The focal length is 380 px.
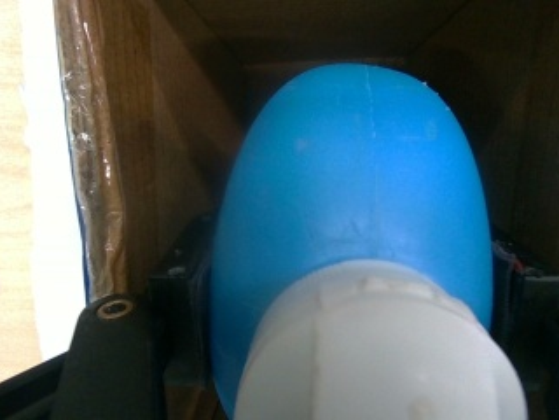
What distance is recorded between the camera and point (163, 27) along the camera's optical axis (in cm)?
10.1

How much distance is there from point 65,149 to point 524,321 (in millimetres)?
263

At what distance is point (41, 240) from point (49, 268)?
20 millimetres

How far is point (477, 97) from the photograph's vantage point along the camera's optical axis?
9.6 cm

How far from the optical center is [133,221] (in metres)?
0.082

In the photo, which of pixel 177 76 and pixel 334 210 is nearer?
pixel 334 210

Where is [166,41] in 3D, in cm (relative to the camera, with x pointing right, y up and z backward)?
(-3.0, 4.5, -10.2)

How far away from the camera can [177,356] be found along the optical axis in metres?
0.074

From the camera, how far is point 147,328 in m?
0.064

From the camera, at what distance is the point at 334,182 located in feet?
0.218

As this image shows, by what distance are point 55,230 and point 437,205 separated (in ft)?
0.863

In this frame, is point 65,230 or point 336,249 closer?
point 336,249

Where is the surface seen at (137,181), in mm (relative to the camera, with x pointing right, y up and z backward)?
(-31, 6, -84)

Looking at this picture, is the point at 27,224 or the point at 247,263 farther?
the point at 27,224

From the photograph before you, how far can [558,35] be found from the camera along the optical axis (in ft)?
0.256

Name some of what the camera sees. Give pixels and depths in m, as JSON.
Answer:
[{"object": "bottle", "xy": [357, 191], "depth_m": 0.066}]

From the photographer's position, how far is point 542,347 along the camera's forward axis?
0.069m

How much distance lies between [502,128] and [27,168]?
0.919 feet
